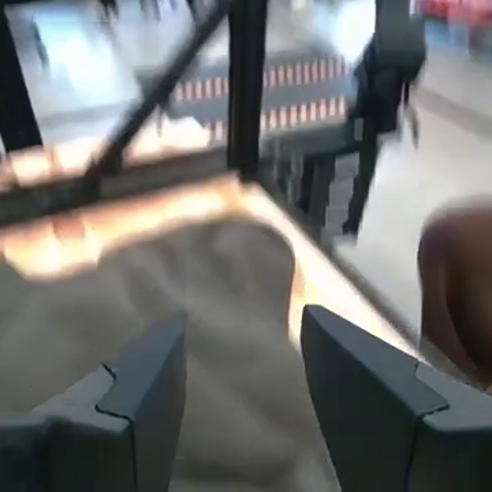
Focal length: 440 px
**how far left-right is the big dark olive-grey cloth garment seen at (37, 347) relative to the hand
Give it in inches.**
4.2 to the left

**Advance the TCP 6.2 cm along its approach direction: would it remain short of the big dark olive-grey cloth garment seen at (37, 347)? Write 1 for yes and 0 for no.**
1

